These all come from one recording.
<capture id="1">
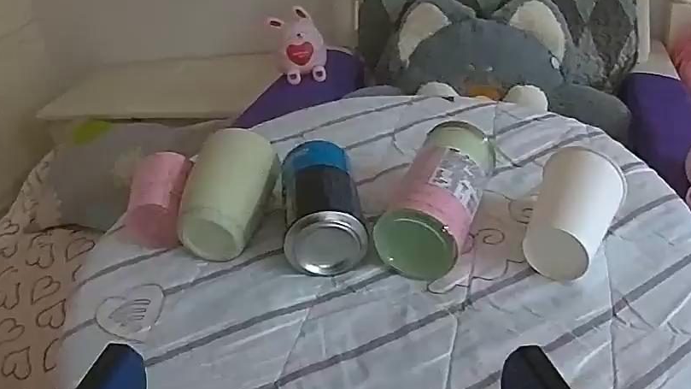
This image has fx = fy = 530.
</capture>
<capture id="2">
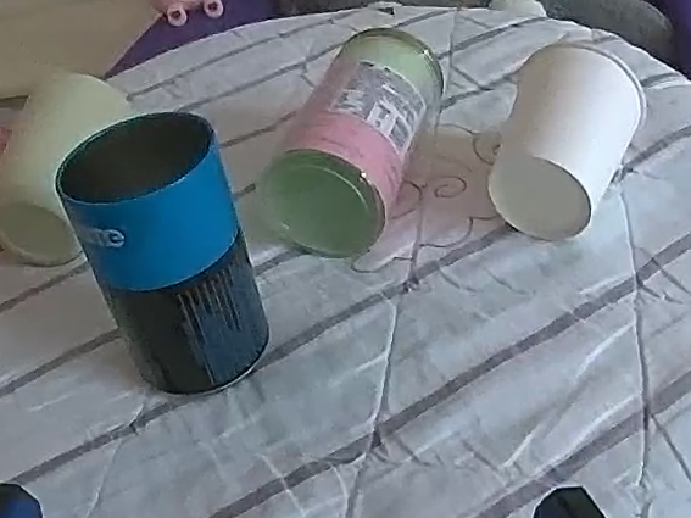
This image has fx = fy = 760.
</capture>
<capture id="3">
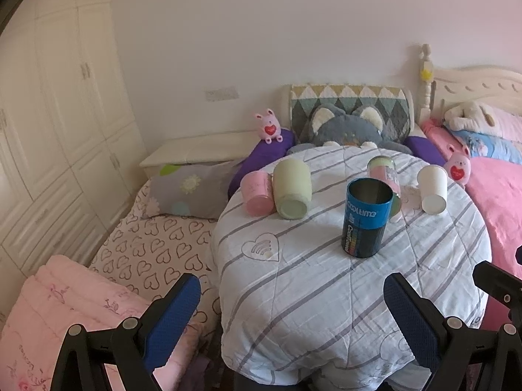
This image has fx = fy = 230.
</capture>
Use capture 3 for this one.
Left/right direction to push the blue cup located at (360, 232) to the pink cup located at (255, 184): left.
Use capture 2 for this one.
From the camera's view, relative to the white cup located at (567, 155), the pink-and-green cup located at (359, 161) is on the left.
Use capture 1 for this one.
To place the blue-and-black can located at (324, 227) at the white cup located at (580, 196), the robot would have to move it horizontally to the right in the image.
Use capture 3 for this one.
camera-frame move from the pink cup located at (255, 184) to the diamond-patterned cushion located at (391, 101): 61.5 centimeters to the right, 54.8 centimeters up and 63.2 centimeters forward
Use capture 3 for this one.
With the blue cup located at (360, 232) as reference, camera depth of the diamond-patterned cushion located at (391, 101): farther.
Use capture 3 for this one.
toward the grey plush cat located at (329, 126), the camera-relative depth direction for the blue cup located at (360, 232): farther
